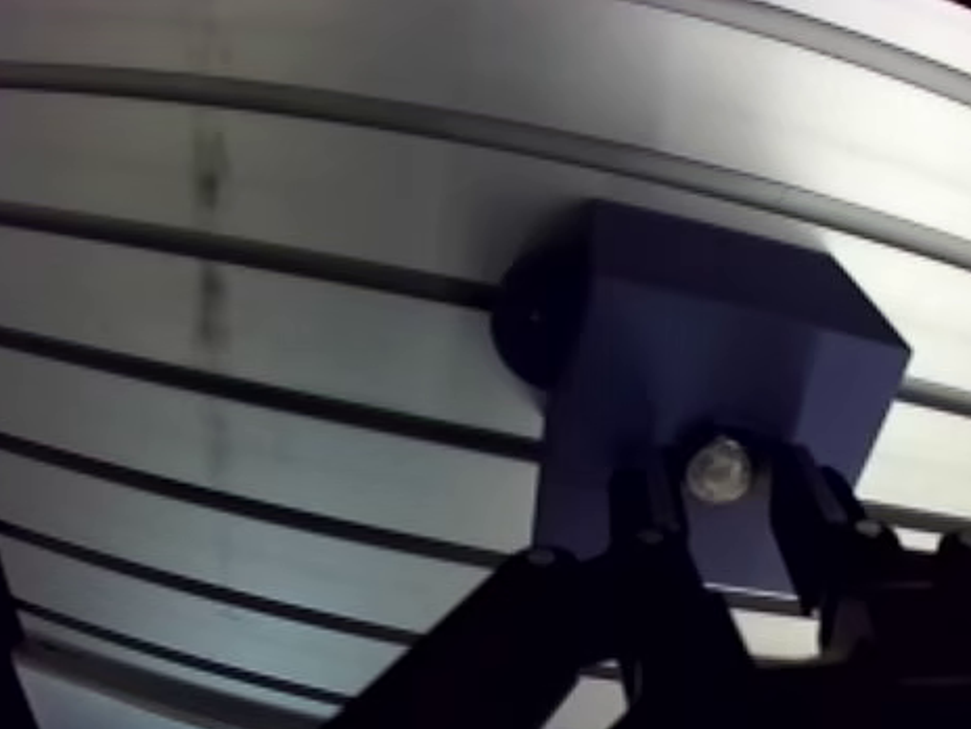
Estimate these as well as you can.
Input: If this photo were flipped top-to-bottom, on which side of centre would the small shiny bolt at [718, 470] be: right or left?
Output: right
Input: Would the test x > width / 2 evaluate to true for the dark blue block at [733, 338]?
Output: yes
